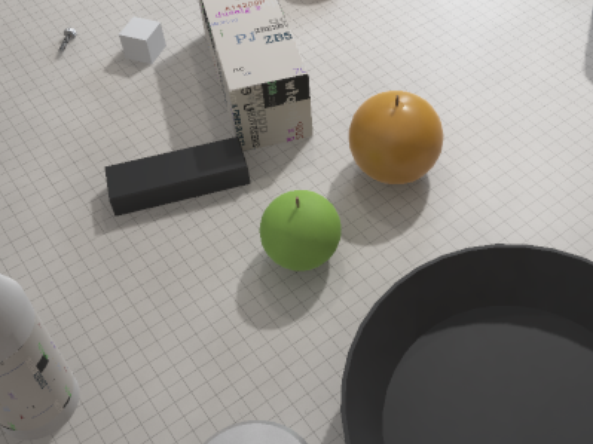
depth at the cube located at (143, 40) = 76.4 centimeters
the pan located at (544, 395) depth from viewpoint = 53.6 centimeters
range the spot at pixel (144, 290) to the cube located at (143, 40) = 26.9 centimeters
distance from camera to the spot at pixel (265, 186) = 67.7 centimeters
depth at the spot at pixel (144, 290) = 62.1 centimeters
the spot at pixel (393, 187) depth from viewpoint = 66.6 centimeters
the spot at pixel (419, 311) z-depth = 56.7 centimeters
